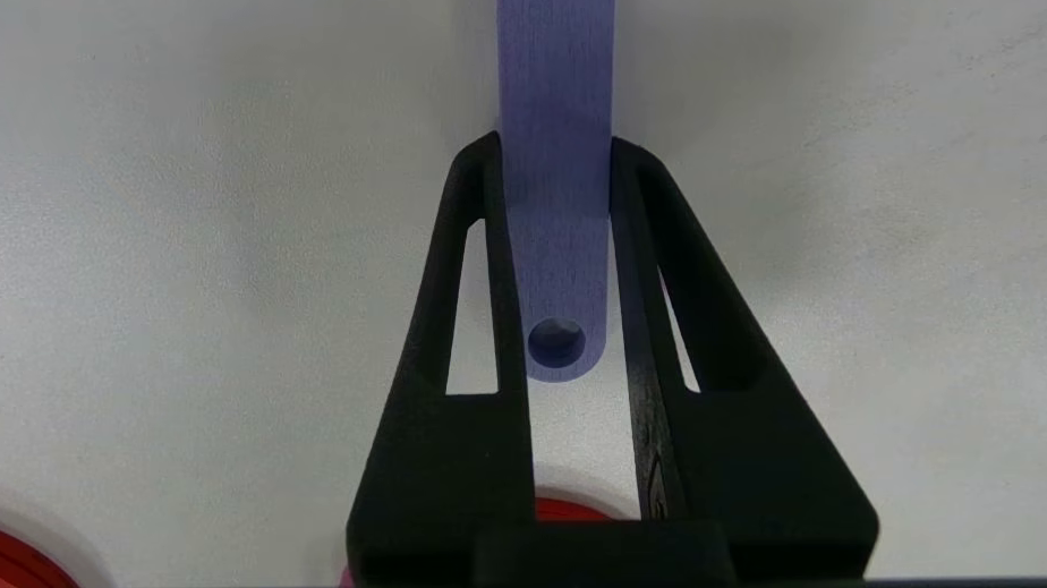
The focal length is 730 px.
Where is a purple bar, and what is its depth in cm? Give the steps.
Location: (555, 17)
Edges: (499, 117), (611, 117)
Size in the image = 611 − 499 = 112 px
Physical size ≈ 1.7 cm
Depth = focal length × physical size ÷ size in the image = 730 × 1.7 ÷ 112 = 11.1 cm
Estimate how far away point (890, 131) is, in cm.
12.7
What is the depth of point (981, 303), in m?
0.139
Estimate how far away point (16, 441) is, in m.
0.140
